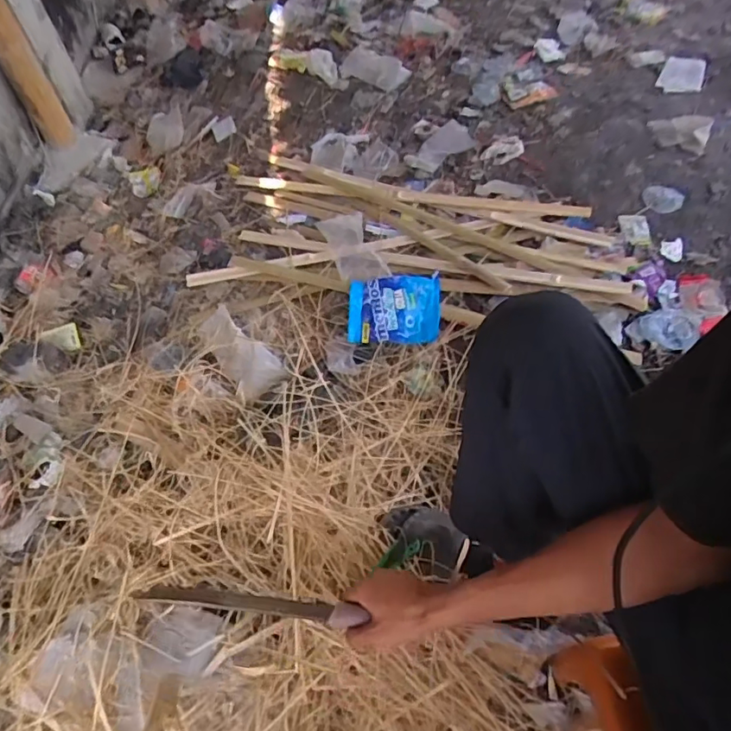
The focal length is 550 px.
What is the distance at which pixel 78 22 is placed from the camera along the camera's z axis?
1.818m

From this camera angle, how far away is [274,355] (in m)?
1.110

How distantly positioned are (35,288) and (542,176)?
49.23 inches

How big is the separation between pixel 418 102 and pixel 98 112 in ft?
3.306

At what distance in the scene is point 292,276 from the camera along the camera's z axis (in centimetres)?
121.1

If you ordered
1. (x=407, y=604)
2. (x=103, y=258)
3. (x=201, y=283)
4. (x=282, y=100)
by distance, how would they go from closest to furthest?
(x=407, y=604), (x=201, y=283), (x=103, y=258), (x=282, y=100)

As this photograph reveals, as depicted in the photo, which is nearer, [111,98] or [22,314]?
[22,314]

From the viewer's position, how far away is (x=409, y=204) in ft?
4.324

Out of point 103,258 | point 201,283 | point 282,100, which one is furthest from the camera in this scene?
point 282,100

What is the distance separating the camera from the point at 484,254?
1.232 m

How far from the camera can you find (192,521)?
2.651 ft

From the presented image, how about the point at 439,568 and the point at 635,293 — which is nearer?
the point at 439,568

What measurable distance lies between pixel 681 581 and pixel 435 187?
1097 mm

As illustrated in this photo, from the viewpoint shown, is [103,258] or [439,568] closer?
[439,568]

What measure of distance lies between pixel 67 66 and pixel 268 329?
1176 mm

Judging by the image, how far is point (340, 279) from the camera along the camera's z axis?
1221 mm

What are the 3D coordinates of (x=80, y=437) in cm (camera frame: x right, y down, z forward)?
(-52.7, 13.3, 101.3)

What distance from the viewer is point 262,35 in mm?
1844

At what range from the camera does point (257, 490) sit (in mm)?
840

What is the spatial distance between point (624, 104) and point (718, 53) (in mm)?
355

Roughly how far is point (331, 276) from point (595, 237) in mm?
585

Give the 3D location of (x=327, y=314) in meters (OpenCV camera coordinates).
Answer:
(-0.080, -0.108, 1.166)

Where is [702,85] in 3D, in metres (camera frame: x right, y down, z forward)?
(0.882, -0.733, 1.435)
